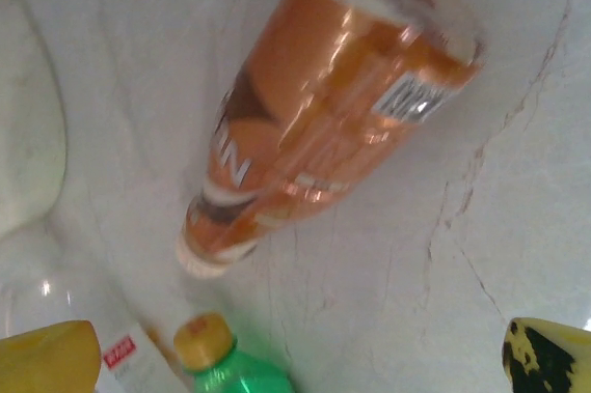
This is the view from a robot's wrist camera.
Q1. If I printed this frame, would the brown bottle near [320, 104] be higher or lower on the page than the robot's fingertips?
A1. higher

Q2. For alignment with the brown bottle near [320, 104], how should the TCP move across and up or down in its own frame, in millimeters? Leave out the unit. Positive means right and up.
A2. 5, 45

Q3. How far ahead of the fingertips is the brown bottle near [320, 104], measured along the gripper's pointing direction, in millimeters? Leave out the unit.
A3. 37

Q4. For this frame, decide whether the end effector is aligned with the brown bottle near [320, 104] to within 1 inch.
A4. no

